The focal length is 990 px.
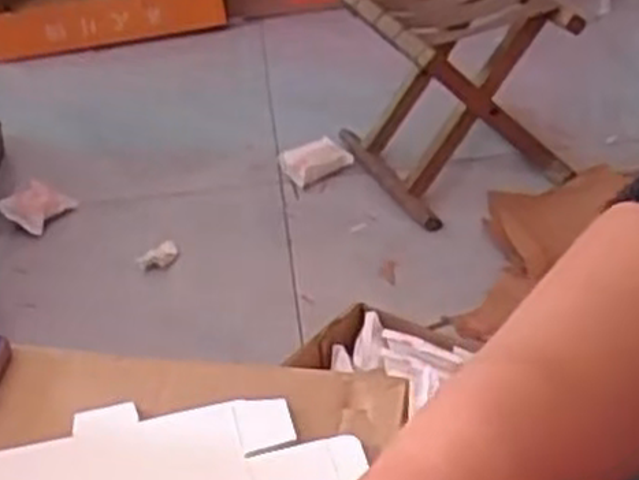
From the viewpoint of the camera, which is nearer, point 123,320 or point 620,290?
point 620,290

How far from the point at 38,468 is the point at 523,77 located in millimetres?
1317

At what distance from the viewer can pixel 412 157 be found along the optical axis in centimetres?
146.0

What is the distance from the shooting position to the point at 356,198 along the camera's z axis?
143.2 cm

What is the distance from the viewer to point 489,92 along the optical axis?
1340 mm

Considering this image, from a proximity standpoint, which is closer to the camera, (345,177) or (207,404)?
(207,404)

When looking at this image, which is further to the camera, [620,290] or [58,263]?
[58,263]

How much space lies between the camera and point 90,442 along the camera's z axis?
48.8cm

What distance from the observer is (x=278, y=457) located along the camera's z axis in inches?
18.43

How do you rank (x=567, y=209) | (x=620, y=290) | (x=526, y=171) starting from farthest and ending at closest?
(x=526, y=171)
(x=567, y=209)
(x=620, y=290)

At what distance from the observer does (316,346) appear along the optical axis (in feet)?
3.492

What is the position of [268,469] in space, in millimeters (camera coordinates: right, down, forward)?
(-24, 108, 463)

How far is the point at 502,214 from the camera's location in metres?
1.370

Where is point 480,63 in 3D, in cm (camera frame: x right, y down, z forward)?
(21.5, -23.6, 134.1)

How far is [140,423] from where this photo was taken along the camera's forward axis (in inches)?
19.57

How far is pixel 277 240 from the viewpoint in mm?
1369

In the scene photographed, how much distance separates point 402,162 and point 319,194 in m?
0.137

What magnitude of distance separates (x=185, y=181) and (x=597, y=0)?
931mm

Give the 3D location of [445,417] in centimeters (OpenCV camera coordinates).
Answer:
(3.4, 4.8, 27.2)

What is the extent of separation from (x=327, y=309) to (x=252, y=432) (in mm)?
804

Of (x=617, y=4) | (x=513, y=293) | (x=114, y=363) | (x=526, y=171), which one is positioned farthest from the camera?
(x=617, y=4)

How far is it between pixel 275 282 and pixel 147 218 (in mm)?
230

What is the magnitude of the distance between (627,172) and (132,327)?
0.723 metres
